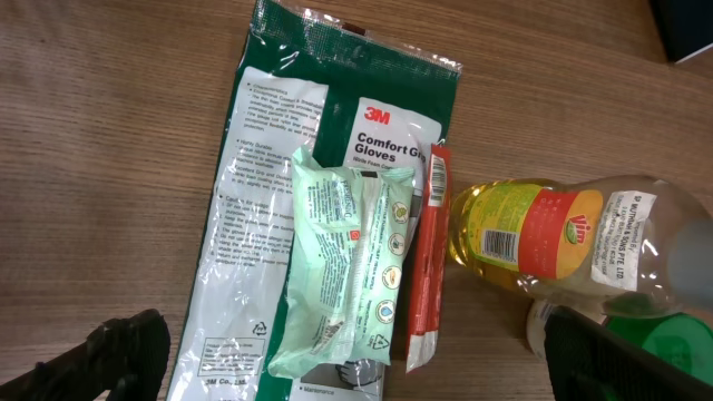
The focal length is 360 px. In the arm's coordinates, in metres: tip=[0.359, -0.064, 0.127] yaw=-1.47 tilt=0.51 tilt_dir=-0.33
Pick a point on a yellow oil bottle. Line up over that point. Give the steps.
Yellow oil bottle: at (535, 227)
Where the gripper would land: (312, 265)
Error right in the image ≈ 0.101 m
Error up in the image ≈ 0.022 m
Image right, in the arm's axes = (cos(yaw), sin(yaw)) = (cos(-1.47), sin(-1.47)) = (0.101, -0.995)
Image up, in the arm's axes = (-sin(yaw), cos(yaw)) = (0.995, 0.101)
Move = error right × image right + error up × image up = 0.101 × (0.101, -0.995) + 0.022 × (0.995, 0.101) = (0.032, -0.098) m
New position = tip + move = (0.359, -0.064) + (0.032, -0.098) = (0.391, -0.162) m
Distance to move = √(0.032² + (-0.098)²) = 0.103 m
Lined up already (within 0.02 m)? 0.103 ≥ 0.02, so no
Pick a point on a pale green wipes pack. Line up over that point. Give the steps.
Pale green wipes pack: at (339, 256)
Where the gripper would land: (312, 265)
Error right in the image ≈ 0.013 m
Error up in the image ≈ 0.006 m
Image right, in the arm's axes = (cos(yaw), sin(yaw)) = (cos(-1.47), sin(-1.47)) = (0.101, -0.995)
Image up, in the arm's axes = (-sin(yaw), cos(yaw)) = (0.995, 0.101)
Move = error right × image right + error up × image up = 0.013 × (0.101, -0.995) + 0.006 × (0.995, 0.101) = (0.007, -0.012) m
New position = tip + move = (0.359, -0.064) + (0.007, -0.012) = (0.366, -0.076) m
Distance to move = √(0.007² + (-0.012)²) = 0.014 m
Lined up already (within 0.02 m)? 0.014 < 0.02, so yes
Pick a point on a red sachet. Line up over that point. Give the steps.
Red sachet: at (429, 256)
Where the gripper would land: (312, 265)
Error right in the image ≈ 0.076 m
Error up in the image ≈ 0.000 m
Image right, in the arm's axes = (cos(yaw), sin(yaw)) = (cos(-1.47), sin(-1.47)) = (0.101, -0.995)
Image up, in the arm's axes = (-sin(yaw), cos(yaw)) = (0.995, 0.101)
Move = error right × image right + error up × image up = 0.076 × (0.101, -0.995) + 0.000 × (0.995, 0.101) = (0.008, -0.076) m
New position = tip + move = (0.359, -0.064) + (0.008, -0.076) = (0.367, -0.140) m
Distance to move = √(0.008² + (-0.076)²) = 0.076 m
Lined up already (within 0.02 m)? 0.076 ≥ 0.02, so no
